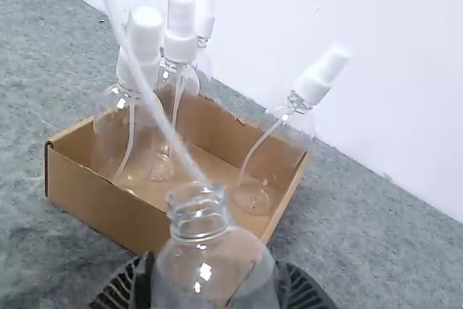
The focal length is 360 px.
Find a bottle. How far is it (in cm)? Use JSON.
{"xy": [215, 303], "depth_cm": 11.4}
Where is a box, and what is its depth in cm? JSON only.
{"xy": [134, 220], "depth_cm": 23.2}
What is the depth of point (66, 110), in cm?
34.7
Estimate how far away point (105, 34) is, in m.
0.50
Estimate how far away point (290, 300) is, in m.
0.10
